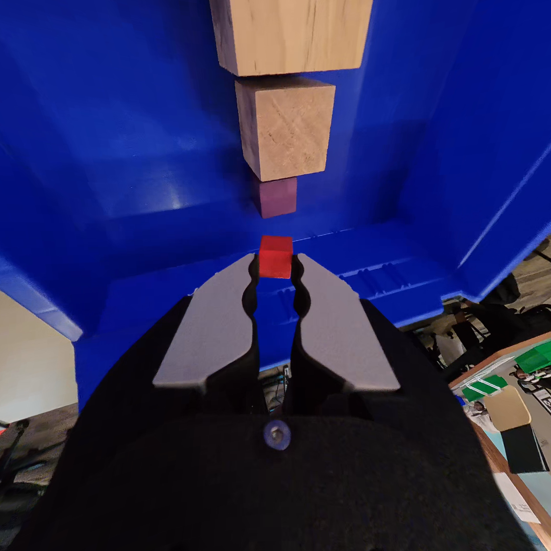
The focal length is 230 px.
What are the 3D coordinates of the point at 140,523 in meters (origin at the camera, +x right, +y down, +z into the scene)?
(-0.022, 0.041, 0.038)

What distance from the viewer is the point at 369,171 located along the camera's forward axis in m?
0.188

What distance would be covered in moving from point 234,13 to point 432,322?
327.4cm

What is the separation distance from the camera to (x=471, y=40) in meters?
0.138

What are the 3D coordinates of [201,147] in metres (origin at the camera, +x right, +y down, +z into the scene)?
(-0.045, -0.078, 0.141)

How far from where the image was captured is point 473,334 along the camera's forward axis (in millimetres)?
2148

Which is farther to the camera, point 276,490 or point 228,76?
point 228,76

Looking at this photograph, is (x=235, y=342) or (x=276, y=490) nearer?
(x=276, y=490)

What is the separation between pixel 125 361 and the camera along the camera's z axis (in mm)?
67

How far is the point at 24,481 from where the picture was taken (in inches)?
80.87

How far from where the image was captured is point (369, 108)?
0.504ft

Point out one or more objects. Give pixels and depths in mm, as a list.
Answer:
- mid-size wooden cube (287, 131): 112 mm
- small red cube (275, 257): 139 mm
- blue bin (119, 149): 130 mm
- small purple cube (277, 197): 150 mm
- large wooden cube (293, 32): 80 mm

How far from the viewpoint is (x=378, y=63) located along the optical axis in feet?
0.453

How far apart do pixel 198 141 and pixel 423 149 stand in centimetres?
17.0

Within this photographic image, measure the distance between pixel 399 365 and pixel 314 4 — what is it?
12.0cm

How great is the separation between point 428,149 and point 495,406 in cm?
244.0

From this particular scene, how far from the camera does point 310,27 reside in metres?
0.081

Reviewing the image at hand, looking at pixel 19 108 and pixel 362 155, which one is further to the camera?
pixel 362 155
